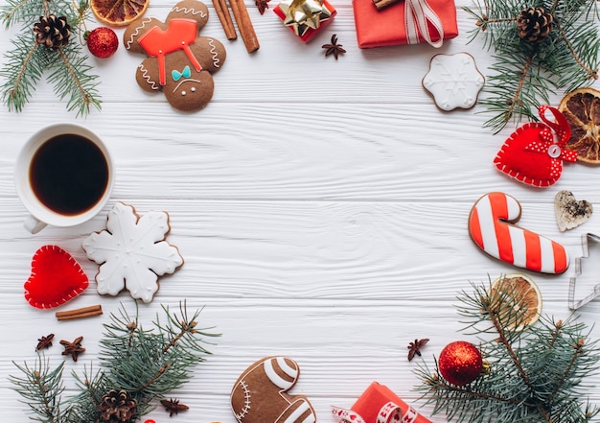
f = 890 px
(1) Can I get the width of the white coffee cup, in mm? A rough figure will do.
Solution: 87 mm
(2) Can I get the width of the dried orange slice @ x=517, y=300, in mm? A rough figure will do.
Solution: 50 mm
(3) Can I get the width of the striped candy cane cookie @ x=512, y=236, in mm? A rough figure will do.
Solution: 53 mm
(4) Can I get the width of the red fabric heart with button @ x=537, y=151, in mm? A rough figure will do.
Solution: 59 mm
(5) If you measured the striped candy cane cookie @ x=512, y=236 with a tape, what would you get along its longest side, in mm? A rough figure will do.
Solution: 101 mm
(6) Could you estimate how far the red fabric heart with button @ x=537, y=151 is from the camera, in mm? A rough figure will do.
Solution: 808 mm
